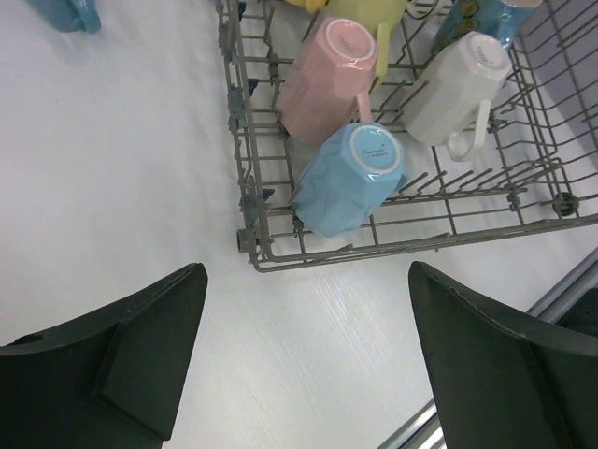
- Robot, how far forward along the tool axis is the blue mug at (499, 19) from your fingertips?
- Close to 35.7 centimeters.
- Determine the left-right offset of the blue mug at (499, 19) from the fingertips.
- My estimate is 21.4 centimeters right.
